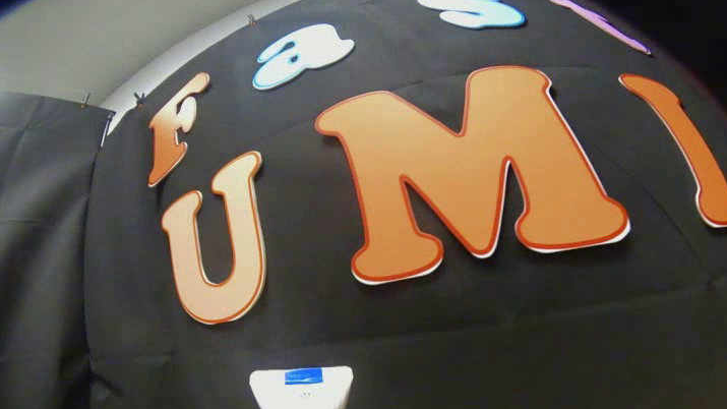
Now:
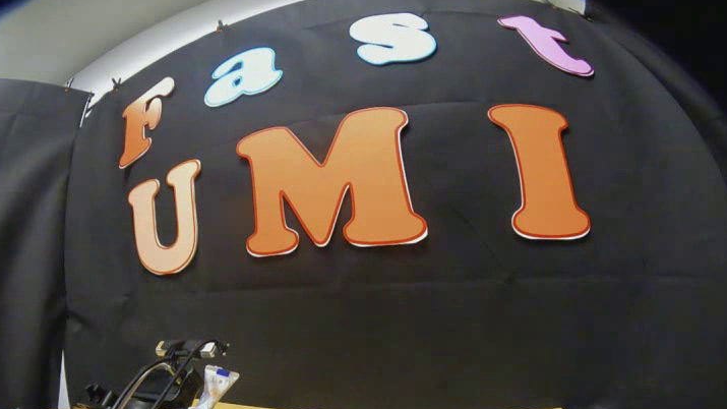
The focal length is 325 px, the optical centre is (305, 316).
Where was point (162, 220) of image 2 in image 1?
[209, 244]
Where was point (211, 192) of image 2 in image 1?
[281, 193]
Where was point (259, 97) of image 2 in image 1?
[331, 68]
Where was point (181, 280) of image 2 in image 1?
[244, 331]
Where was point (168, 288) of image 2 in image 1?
[225, 344]
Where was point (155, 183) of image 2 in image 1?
[195, 196]
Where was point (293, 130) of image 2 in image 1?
[399, 94]
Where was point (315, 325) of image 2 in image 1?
[481, 389]
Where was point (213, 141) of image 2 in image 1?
[273, 128]
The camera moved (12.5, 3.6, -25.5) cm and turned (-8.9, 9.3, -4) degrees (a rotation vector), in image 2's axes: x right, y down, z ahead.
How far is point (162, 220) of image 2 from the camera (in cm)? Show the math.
In image 1: (209, 244)
Lens distortion: too large to triangulate
Depth by eye ≈ 75.3 cm
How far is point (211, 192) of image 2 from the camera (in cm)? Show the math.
In image 1: (281, 193)
Lens distortion: too large to triangulate
Depth by eye ≈ 66.7 cm
